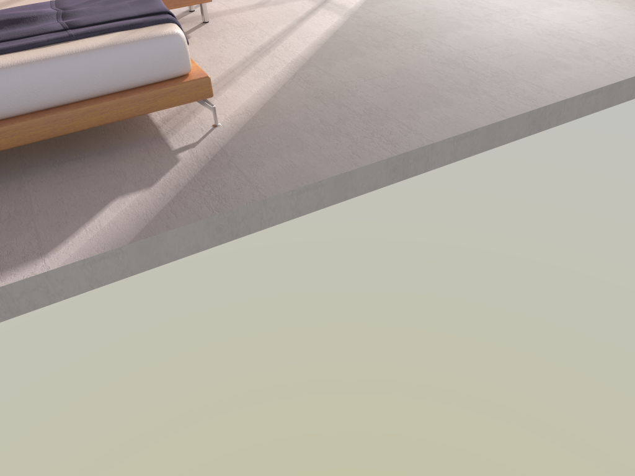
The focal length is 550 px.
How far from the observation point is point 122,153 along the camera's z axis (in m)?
3.06

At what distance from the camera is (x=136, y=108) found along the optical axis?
9.77 ft

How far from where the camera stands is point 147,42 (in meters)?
2.87

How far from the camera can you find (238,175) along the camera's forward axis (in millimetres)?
2824

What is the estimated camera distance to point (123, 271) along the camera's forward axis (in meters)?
2.48

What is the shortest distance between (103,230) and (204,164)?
2.17ft

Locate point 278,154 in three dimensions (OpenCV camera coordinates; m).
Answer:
(-0.21, -0.45, 2.97)

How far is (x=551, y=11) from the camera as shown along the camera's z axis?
4.62 metres

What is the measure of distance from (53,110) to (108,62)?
377 millimetres

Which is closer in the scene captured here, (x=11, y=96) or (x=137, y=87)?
(x=11, y=96)

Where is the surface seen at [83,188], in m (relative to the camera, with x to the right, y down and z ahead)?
(-1.19, -0.25, 2.80)

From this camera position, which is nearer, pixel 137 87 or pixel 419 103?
pixel 137 87

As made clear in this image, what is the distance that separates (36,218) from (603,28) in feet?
13.7

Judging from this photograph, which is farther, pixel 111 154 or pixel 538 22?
pixel 538 22

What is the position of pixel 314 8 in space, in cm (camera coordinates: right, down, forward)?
(-3, -209, 501)

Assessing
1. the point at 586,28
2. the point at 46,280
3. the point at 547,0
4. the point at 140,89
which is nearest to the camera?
the point at 46,280

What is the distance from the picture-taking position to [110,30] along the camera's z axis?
292 cm

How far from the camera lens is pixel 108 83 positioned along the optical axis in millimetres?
2876

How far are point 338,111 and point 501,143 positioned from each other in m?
0.99

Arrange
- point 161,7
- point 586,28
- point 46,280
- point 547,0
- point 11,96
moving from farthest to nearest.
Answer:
1. point 547,0
2. point 586,28
3. point 161,7
4. point 11,96
5. point 46,280

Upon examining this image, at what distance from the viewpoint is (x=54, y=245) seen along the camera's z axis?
2434mm

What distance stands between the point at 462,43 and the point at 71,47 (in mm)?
2753

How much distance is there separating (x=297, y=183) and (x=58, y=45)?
4.66 feet
